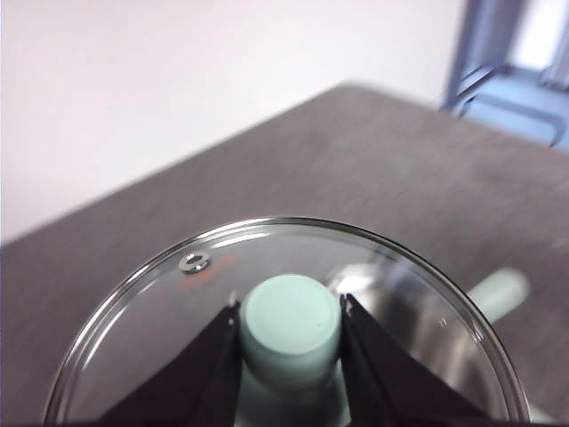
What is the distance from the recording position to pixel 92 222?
0.556 m

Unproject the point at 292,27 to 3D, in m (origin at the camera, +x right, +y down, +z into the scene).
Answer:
(0.003, -0.342, 0.742)

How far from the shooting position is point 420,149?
0.725 metres

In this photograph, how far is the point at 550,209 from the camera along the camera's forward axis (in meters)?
0.604

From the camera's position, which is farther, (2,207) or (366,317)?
(2,207)

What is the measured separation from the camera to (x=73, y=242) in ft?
1.727

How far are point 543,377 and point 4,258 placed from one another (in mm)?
625

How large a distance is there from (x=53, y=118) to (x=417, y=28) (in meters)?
0.970

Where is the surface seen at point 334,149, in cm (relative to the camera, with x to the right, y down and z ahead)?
(7.8, -11.5, 72.0)

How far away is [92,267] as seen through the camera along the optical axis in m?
0.495

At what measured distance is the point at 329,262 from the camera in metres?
0.181

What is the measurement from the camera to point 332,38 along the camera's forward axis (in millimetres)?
844

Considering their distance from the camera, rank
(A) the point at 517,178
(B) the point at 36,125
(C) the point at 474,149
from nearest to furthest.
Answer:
(B) the point at 36,125, (A) the point at 517,178, (C) the point at 474,149

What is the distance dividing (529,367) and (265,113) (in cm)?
59.4

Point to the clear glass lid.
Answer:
(168, 329)

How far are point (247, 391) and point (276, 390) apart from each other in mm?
11

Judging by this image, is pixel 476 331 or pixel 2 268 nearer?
pixel 476 331

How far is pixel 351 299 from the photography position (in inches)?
4.50
